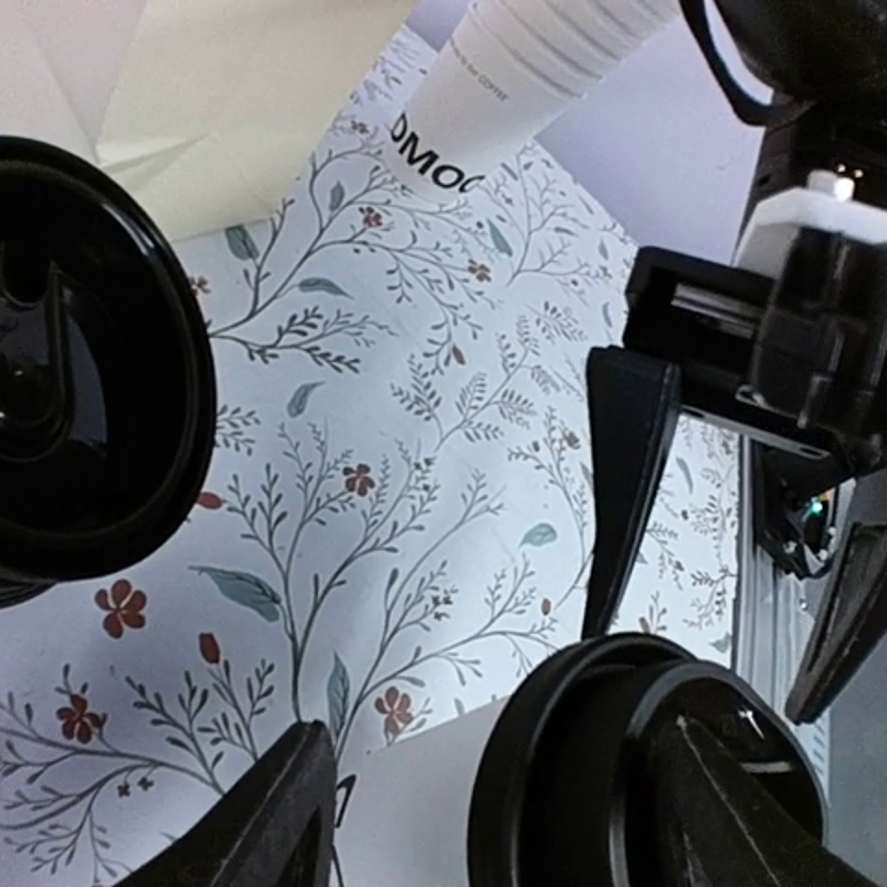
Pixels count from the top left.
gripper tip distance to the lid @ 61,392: 0.112 meters
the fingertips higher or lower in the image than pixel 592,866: higher
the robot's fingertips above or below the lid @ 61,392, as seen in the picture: below
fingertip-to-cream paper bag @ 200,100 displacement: left by 0.096 meters, up by 0.112 meters, forward by 0.136 meters
